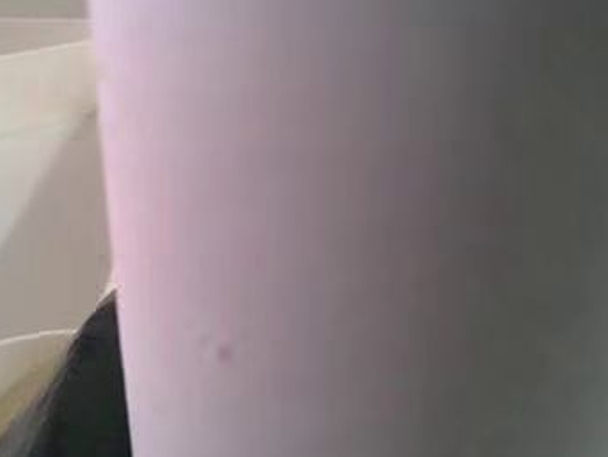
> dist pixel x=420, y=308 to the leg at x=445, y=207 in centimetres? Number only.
0.7
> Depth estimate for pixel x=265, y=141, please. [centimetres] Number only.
4.5
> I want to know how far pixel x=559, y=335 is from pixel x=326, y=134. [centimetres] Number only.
2.1
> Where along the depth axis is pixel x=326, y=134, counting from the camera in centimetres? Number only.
4.4
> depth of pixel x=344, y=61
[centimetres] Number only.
4.2
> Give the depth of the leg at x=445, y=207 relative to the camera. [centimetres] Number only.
4.4
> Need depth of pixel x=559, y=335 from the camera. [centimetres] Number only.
4.9
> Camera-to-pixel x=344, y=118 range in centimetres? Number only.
4.3
